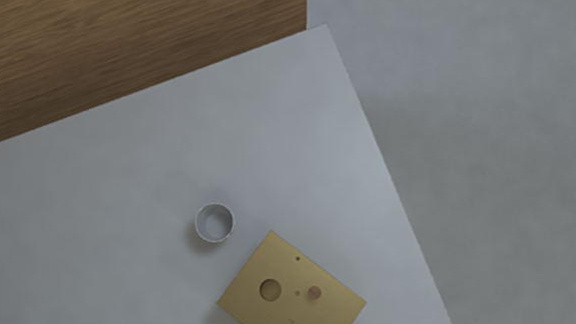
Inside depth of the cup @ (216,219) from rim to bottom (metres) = 0.045
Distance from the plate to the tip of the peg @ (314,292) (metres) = 0.012
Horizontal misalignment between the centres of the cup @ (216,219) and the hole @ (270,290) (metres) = 0.128
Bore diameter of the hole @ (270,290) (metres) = 0.031
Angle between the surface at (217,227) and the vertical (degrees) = 90
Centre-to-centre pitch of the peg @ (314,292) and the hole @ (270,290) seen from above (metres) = 0.062
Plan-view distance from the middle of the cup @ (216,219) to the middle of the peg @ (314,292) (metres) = 0.177
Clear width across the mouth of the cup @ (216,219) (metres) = 0.055
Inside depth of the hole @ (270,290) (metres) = 0.051
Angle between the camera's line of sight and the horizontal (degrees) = 79
